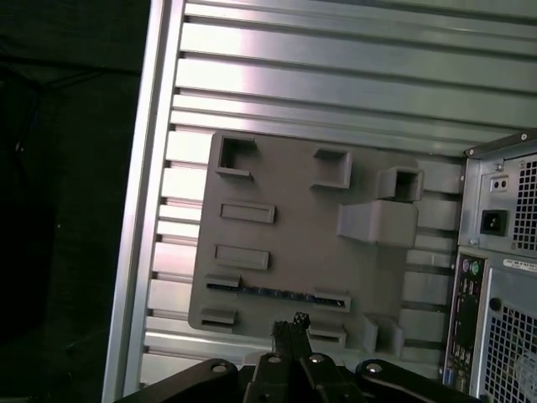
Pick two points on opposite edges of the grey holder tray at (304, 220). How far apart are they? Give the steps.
Actual size: about 21.5 cm
Opposite edges: (200, 228), (405, 254)
Size in pixels = sqrt((405 - 200)^2 + (254 - 228)^2) = 207 px
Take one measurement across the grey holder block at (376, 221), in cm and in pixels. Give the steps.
Actual size: about 2.7 cm
Opposite edges: (374, 243), (380, 200)
Size in pixels = sqrt((380 - 374)^2 + (243 - 200)^2) = 43 px
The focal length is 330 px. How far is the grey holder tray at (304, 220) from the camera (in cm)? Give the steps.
Depth = focal length * actual size / size in pixels = 330 * 21.5 / 207 = 34.3 cm
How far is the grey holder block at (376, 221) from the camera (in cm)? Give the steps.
Depth = focal length * actual size / size in pixels = 330 * 2.7 / 43 = 20.7 cm
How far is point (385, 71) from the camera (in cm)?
35.5
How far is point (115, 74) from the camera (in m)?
1.163
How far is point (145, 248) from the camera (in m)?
0.353
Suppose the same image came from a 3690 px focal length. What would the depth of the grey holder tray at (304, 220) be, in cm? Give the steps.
Depth = focal length * actual size / size in pixels = 3690 * 21.5 / 207 = 383.3 cm
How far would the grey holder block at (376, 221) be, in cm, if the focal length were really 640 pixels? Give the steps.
Depth = focal length * actual size / size in pixels = 640 * 2.7 / 43 = 40.2 cm
